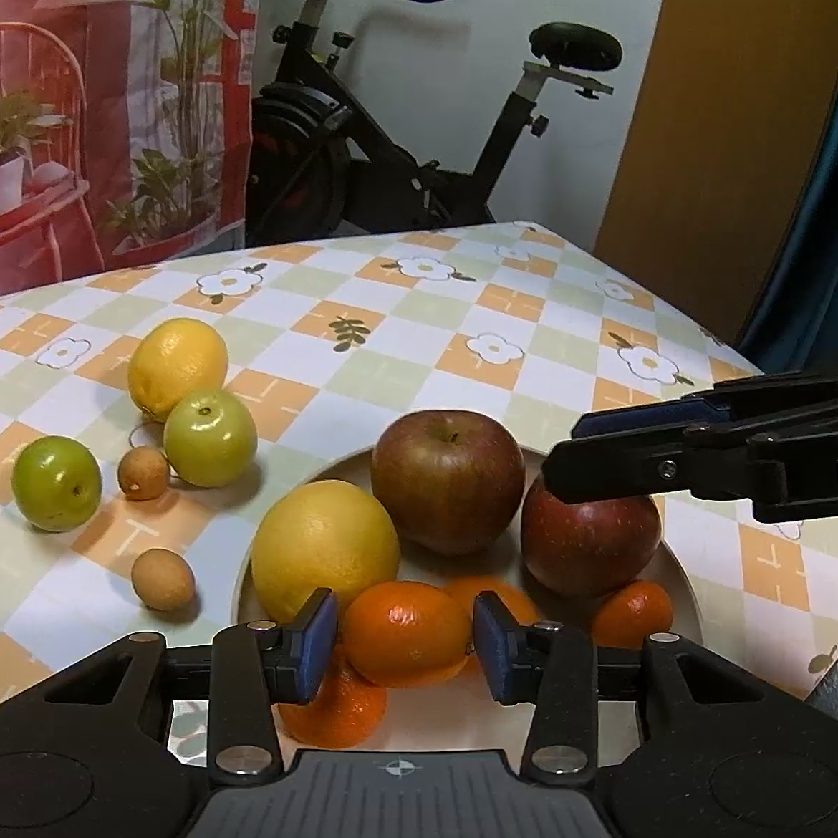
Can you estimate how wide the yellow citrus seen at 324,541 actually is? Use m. 0.055 m
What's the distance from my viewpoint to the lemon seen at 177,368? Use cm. 25.8 cm
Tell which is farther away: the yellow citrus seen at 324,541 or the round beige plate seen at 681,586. the round beige plate
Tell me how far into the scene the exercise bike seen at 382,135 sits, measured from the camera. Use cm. 109.7 cm
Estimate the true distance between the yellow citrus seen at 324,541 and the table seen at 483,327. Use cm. 27.9 cm
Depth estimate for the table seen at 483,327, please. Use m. 0.405 m
